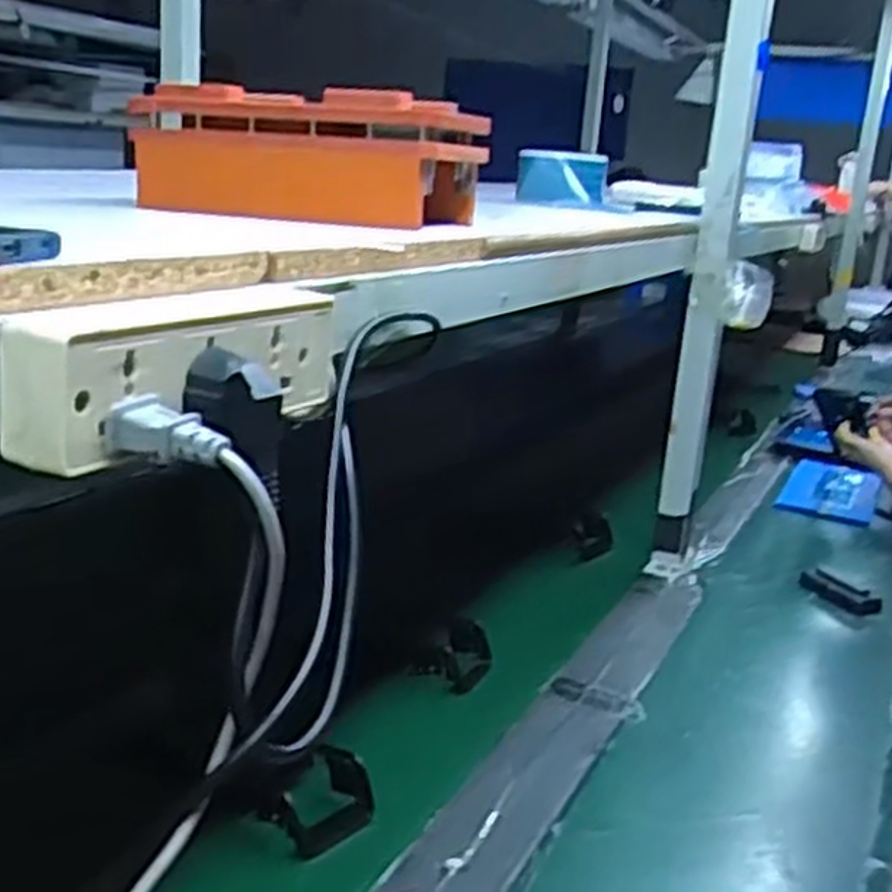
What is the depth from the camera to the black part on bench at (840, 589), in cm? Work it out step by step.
Edges: (800, 574), (880, 611)
True size parallel to the image plane ≈ 11.6 cm
Size in the image = √((880 − 800)² + (611 − 574)²) = 88 px
Focal length ≈ 1070 px
Depth = focal length × true size / size in the image = 1070 × 11.6 / 88 = 141.0 cm
